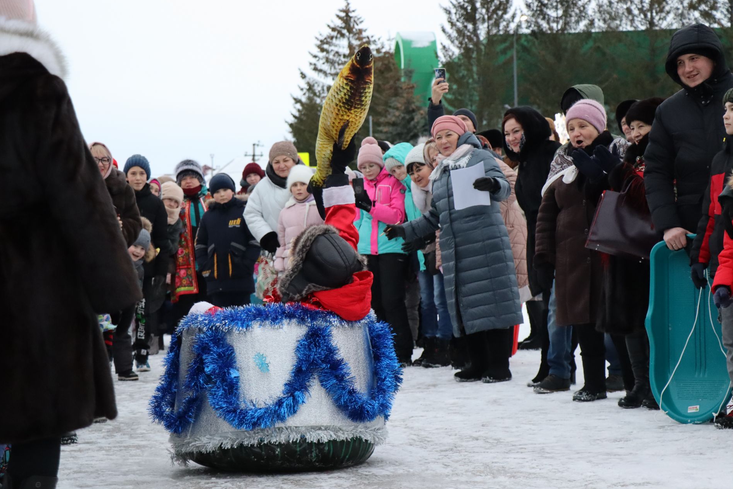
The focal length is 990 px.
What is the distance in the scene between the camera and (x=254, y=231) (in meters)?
8.92

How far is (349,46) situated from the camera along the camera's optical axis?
5275 centimetres

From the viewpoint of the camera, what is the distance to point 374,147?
9.27m

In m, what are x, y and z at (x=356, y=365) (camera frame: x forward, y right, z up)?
(4.41, -0.04, -0.54)

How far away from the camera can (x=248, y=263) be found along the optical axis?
9655mm

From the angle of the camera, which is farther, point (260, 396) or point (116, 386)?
point (116, 386)

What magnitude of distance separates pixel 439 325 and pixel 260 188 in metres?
2.06

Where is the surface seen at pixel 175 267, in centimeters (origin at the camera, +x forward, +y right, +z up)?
(1047, -203, -24)

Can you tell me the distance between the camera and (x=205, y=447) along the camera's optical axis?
4222 mm

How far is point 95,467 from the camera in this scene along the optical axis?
4.58 metres

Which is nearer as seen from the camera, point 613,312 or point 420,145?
point 613,312

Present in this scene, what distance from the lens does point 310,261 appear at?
4504 millimetres

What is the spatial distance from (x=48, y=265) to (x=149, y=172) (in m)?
6.49

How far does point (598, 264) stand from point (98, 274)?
412cm

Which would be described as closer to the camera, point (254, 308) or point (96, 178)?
point (96, 178)

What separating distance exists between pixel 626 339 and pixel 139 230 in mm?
3474

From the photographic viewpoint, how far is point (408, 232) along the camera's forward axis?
7622 millimetres

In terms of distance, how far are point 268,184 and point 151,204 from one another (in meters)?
1.11

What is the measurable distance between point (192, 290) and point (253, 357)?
245 inches

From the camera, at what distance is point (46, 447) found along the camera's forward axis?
2958 mm

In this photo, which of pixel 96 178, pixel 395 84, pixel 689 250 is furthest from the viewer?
pixel 395 84

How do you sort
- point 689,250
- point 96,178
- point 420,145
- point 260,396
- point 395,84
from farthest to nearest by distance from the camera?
point 395,84 → point 420,145 → point 689,250 → point 260,396 → point 96,178

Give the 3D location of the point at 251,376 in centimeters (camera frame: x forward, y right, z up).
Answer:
(421, -49, -56)
